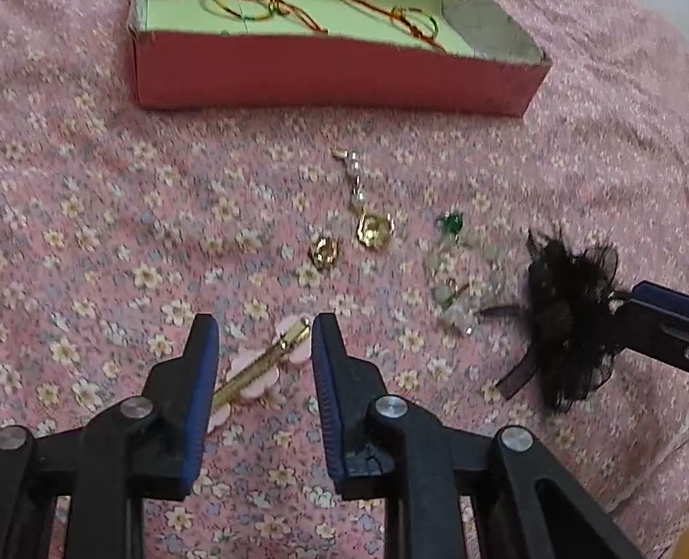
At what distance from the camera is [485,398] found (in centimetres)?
17.2

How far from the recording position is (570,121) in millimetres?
298

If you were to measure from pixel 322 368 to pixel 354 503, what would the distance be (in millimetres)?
73

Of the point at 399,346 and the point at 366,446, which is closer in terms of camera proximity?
the point at 366,446

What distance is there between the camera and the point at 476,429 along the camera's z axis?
0.540 ft

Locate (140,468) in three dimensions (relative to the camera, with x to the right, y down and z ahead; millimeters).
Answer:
(-34, 35, 63)

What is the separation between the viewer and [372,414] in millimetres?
80

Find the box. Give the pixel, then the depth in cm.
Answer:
[337, 82], 19.6 cm

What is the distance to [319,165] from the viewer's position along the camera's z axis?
195 mm

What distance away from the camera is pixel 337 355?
0.323 feet

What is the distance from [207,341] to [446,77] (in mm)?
196

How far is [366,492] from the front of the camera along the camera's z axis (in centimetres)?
7.0

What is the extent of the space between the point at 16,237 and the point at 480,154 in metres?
0.253

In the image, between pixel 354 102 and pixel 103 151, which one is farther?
pixel 354 102

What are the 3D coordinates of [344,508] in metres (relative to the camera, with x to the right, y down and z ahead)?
(0.004, 0.083, 0.137)

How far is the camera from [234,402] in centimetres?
14.2
